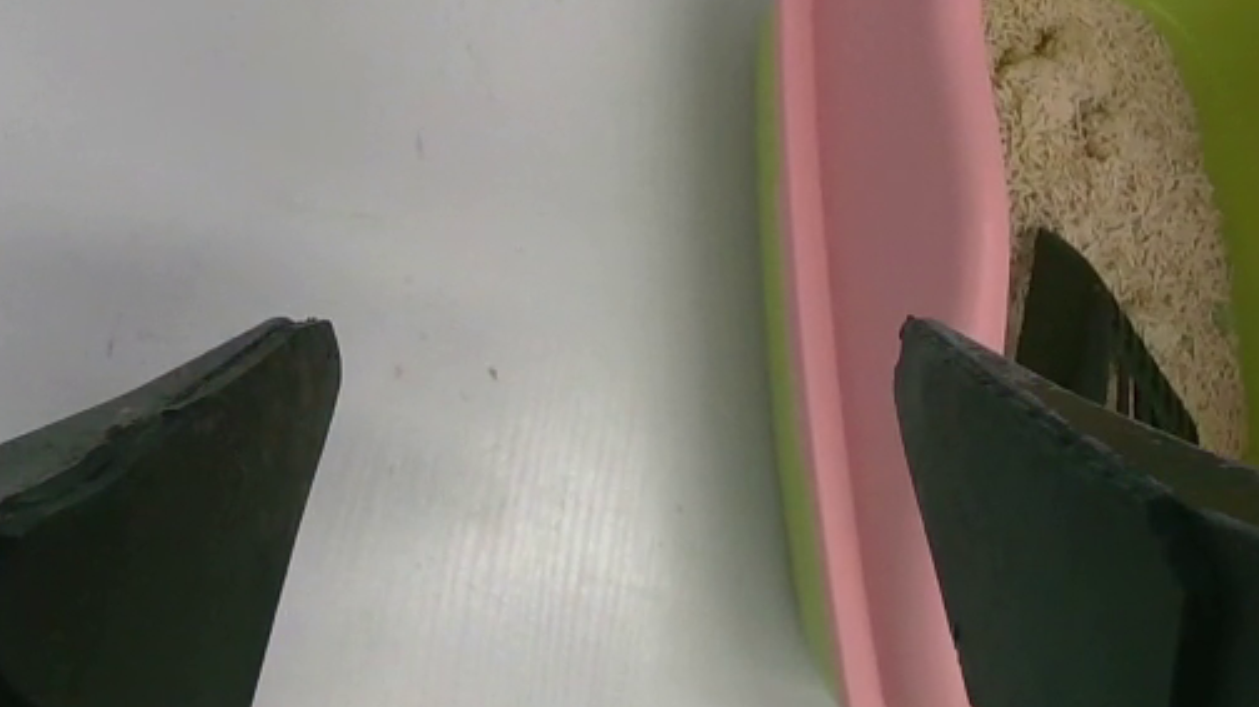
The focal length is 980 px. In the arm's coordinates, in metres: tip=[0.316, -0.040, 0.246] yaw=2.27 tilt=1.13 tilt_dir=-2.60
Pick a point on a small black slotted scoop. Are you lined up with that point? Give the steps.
Small black slotted scoop: at (1080, 346)
Going straight down, the gripper lands at: (424, 402)
Gap right in the image ≈ 0.234 m
Gap up in the image ≈ 0.022 m
Image right, in the arm's axes = (cos(yaw), sin(yaw)) = (cos(2.27), sin(2.27)) = (-0.644, 0.765)
Image up, in the arm's axes = (-sin(yaw), cos(yaw)) = (-0.765, -0.644)
Move = gap right · image right + gap up · image up = 0.234 · (-0.644, 0.765) + 0.022 · (-0.765, -0.644) = (-0.168, 0.165) m
New position = tip + move = (0.316, -0.040) + (-0.168, 0.165) = (0.148, 0.125) m
Distance to move = √((-0.168)² + 0.165²) = 0.235 m
Lined up (within 0.02 m)? 0.235 ≥ 0.02, so no
